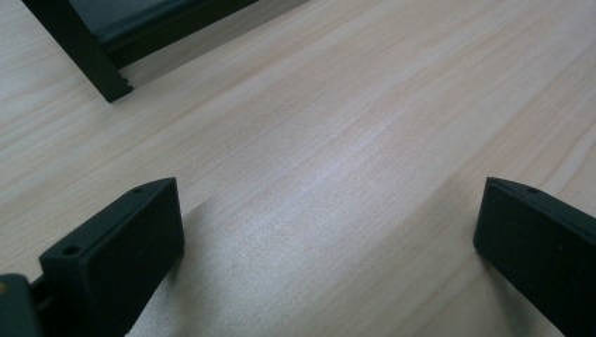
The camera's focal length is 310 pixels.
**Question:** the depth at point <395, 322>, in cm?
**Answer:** Roughly 11.4 centimeters.

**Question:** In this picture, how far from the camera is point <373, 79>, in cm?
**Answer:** Roughly 17.3 centimeters.

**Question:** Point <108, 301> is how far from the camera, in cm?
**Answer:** Roughly 6.3 centimeters.

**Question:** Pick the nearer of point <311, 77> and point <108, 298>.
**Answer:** Point <108, 298>.

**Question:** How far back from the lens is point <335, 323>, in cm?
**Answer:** Roughly 11.4 centimeters.

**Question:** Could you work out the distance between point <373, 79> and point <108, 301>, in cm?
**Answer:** Roughly 15.8 centimeters.

